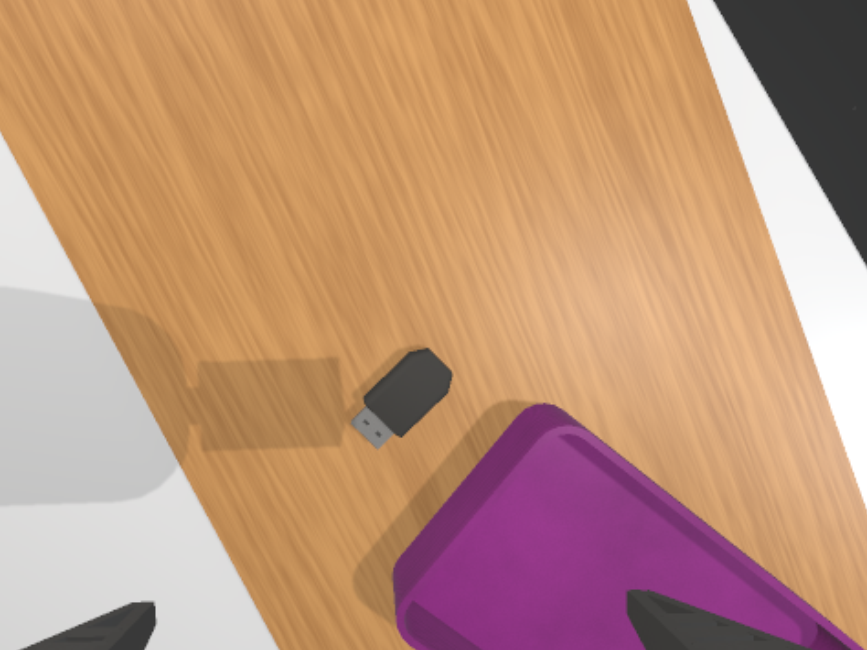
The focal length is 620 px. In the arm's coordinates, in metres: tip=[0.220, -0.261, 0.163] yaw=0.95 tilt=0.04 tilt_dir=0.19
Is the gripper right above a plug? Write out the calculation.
Plug: pixel (403, 396)
Where the gripper would land: (378, 437)
Error right in the picture: about 0.008 m
Error up in the picture: about 0.016 m
Picture right, in the arm's axes = (cos(yaw), sin(yaw)) = (cos(0.95), sin(0.95)) = (0.582, 0.813)
Picture up, in the arm's axes = (-sin(yaw), cos(yaw)) = (-0.813, 0.582)
Move = error right * picture right + error up * picture up = 0.008 * (0.582, 0.813) + 0.016 * (-0.813, 0.582) = (-0.008, 0.016) m
Target = tip + move = (0.220, -0.261) + (-0.008, 0.016) = (0.212, -0.245) m
Length of the move = sqrt((-0.008)^2 + 0.016^2) = 0.018 m
Lined up (within 0.02 m)? 0.018 < 0.02, so yes
